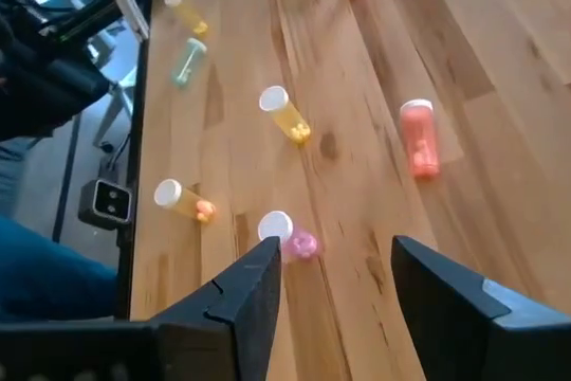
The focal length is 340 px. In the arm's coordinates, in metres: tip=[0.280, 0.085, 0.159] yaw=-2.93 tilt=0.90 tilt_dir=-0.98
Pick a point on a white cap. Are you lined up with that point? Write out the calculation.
White cap: at (275, 227)
Spot straight below the gripper: (423, 310)
Offset right in the picture ≈ -0.093 m
Offset up in the picture ≈ 0.060 m
Picture right, in the arm's axes = (cos(yaw), sin(yaw)) = (cos(-2.93), sin(-2.93)) = (-0.978, -0.210)
Picture up, in the arm's axes = (-sin(yaw), cos(yaw)) = (0.210, -0.978)
Move = offset right · picture right + offset up · picture up = -0.093 · (-0.978, -0.210) + 0.060 · (0.210, -0.978) = (0.104, -0.039) m
Target = tip + move = (0.280, 0.085) + (0.104, -0.039) = (0.384, 0.046) m
Length of the move = √(0.104² + (-0.039)²) = 0.111 m
Lined up (within 0.02 m)? 0.111 ≥ 0.02, so no
